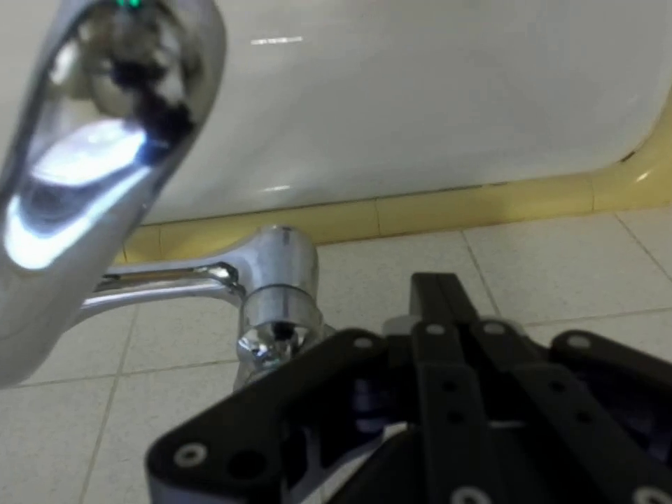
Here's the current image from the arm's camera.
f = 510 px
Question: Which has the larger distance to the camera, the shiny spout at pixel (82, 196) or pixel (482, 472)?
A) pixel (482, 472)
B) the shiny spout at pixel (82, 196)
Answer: B

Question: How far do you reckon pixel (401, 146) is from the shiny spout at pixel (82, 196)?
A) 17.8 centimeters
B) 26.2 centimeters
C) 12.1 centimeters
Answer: B

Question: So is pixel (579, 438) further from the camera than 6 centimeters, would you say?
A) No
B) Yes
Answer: B

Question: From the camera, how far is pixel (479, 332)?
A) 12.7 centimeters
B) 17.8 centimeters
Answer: A

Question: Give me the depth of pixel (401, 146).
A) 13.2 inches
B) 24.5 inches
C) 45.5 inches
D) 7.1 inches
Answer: A

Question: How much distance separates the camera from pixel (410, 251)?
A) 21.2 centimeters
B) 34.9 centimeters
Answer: B

